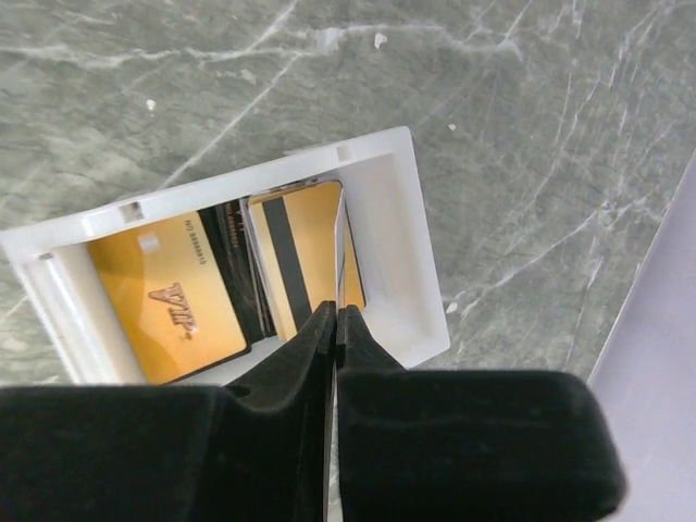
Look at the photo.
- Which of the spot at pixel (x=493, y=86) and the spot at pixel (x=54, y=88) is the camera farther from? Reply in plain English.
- Of the spot at pixel (x=493, y=86) and the spot at pixel (x=54, y=88), the one with the larger depth is the spot at pixel (x=493, y=86).
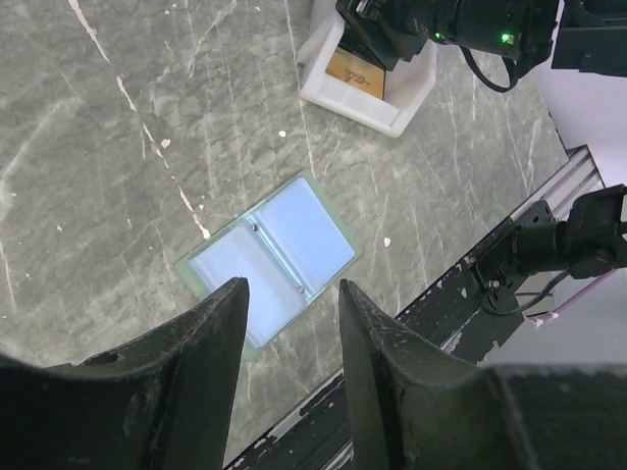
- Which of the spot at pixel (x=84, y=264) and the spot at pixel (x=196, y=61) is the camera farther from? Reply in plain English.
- Of the spot at pixel (x=84, y=264) and the spot at pixel (x=196, y=61), the one with the larger depth is the spot at pixel (x=196, y=61).
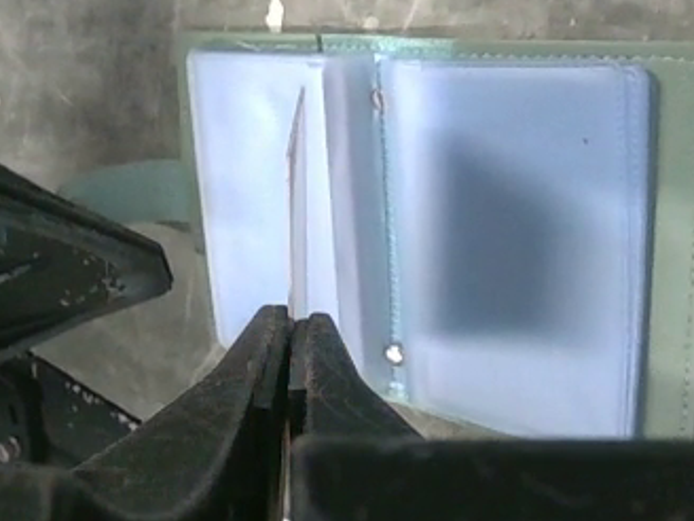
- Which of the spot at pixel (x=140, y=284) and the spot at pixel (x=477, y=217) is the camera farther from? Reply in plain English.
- Of the spot at pixel (x=140, y=284) and the spot at pixel (x=477, y=217), the one with the larger depth is the spot at pixel (x=140, y=284).
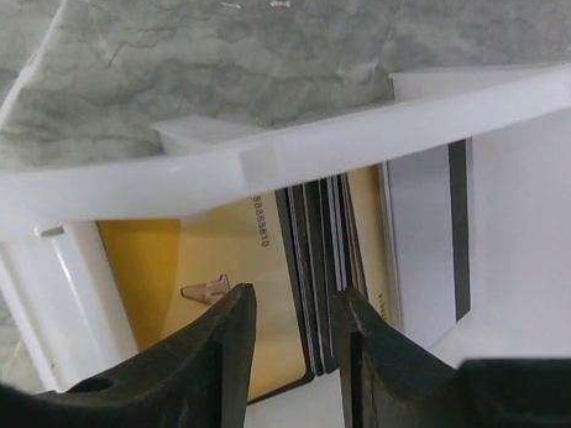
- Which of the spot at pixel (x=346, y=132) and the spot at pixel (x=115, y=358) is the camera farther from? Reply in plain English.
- Of the spot at pixel (x=346, y=132) and the spot at pixel (x=115, y=358), the one with the larger depth is the spot at pixel (x=115, y=358).
